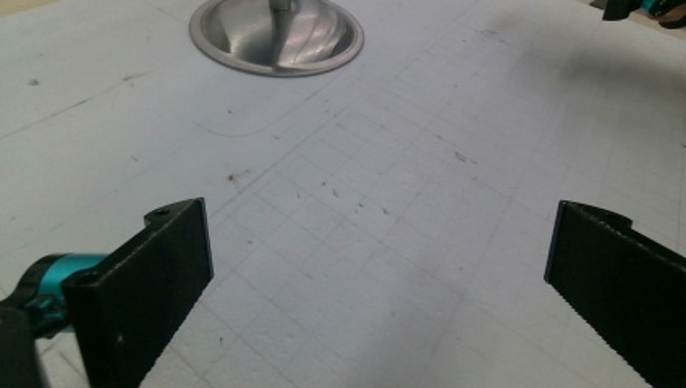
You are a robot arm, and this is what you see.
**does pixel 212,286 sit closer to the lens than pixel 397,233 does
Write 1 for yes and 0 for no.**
1

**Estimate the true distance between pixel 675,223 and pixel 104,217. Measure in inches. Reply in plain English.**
The real-world distance between pixel 675,223 and pixel 104,217 is approximately 13 inches.

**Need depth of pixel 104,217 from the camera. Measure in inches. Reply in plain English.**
Pixel 104,217 is at a depth of 7 inches.

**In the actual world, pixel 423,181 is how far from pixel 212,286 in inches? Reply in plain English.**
Taking depth into account, pixel 423,181 and pixel 212,286 are 5 inches apart.

